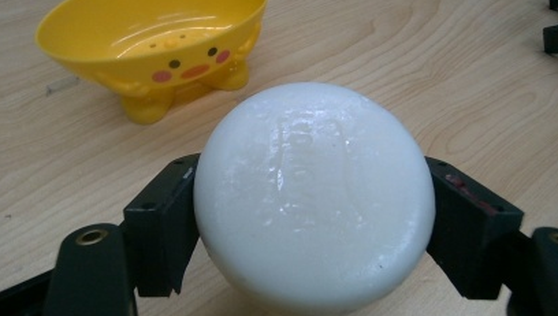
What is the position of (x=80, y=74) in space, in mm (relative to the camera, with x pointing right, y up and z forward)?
(-102, 43, 149)

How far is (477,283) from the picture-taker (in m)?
0.070

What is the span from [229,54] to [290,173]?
12.0cm

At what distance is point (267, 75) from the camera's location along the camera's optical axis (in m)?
0.220

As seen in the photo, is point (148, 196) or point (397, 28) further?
point (397, 28)

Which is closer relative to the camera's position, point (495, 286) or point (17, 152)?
point (495, 286)

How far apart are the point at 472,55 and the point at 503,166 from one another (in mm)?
110

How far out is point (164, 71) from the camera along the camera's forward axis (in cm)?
15.3

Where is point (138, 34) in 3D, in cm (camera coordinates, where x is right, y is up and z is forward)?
(-9.0, 7.9, 18.7)

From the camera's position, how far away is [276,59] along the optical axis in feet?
0.753

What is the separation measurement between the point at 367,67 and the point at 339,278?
0.202 m

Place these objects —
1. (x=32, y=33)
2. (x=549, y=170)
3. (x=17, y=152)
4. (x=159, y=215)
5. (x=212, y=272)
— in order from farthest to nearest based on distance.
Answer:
(x=32, y=33) > (x=549, y=170) > (x=17, y=152) > (x=212, y=272) > (x=159, y=215)

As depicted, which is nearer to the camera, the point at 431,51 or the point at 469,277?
the point at 469,277

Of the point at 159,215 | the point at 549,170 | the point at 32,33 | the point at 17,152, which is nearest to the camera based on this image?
the point at 159,215

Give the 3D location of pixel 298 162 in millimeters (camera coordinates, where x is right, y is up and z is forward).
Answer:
(5, -1, 74)

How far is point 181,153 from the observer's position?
0.180m

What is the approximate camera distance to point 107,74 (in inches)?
5.73

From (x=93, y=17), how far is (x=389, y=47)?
215 millimetres

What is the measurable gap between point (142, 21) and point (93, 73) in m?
0.062

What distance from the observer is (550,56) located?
0.260 metres

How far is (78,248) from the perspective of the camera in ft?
0.198

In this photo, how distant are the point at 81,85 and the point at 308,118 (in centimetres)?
19.2

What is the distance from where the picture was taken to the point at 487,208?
0.067 meters
